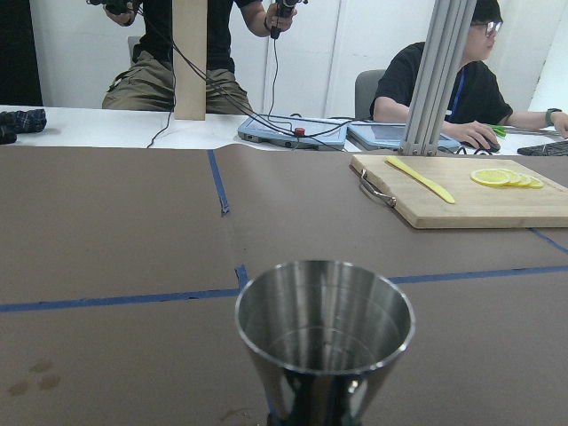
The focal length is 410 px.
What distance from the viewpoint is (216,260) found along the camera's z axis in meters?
0.41

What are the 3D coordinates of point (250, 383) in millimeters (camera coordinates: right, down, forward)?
(-23, 115, 283)

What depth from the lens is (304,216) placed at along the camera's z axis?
0.52m

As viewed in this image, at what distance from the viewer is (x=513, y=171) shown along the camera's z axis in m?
0.68

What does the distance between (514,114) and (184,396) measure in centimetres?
178.1

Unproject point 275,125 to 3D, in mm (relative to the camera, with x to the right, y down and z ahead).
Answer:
(-26, -258, 1187)

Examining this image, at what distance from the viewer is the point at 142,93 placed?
4.632ft

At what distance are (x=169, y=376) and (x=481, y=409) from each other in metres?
0.21

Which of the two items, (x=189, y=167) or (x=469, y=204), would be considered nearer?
(x=469, y=204)

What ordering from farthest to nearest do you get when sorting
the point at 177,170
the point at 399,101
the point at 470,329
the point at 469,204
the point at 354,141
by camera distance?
1. the point at 399,101
2. the point at 354,141
3. the point at 177,170
4. the point at 469,204
5. the point at 470,329

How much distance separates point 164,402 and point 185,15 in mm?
1132

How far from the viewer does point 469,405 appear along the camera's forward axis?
284 mm

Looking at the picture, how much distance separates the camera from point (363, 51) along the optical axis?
103.96 inches

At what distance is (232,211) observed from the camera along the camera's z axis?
51.3cm

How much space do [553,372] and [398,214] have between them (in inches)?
10.73

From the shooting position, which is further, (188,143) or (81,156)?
(188,143)

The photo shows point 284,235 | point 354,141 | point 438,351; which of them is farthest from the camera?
point 354,141

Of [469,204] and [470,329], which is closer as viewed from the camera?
[470,329]

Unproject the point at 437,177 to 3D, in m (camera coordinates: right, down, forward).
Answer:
(0.242, -0.060, 0.650)

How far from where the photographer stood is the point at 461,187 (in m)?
0.62

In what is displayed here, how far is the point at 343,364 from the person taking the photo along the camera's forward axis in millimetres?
203

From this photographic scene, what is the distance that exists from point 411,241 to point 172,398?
327 millimetres

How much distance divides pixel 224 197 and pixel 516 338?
14.31 inches
